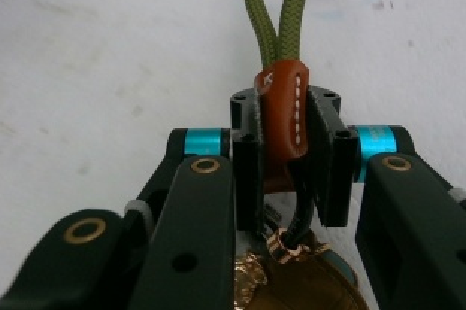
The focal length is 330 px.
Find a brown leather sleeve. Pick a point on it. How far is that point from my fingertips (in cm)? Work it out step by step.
Where the fingertips would meet: pixel (282, 152), depth ≈ 11.2 cm
Brown leather sleeve: pixel (281, 79), depth ≈ 9.9 cm
Forward = object depth - fingertip depth = 9.9 - 11.2 = -1.3 cm
Right of the fingertips ≈ -0.1 cm
Down from the fingertips ≈ -2.3 cm
Straight-line distance = √(forward² + right² + down²) = √((-1.3)² + (-0.1)² + (-2.3)²) = 2.6 cm
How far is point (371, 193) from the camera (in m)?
0.073
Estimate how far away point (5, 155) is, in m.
0.140
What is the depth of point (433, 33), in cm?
13.6
